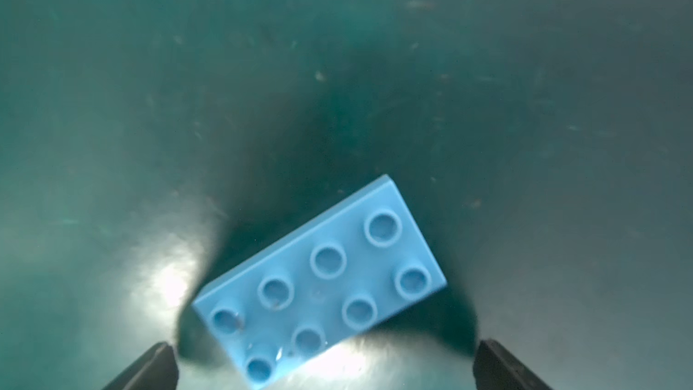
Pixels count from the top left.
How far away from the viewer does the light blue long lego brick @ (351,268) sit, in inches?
Roughly 3.3 in.
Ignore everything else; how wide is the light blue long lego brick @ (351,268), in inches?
About 1.2 in.
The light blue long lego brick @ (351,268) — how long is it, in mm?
Looks like 62 mm.
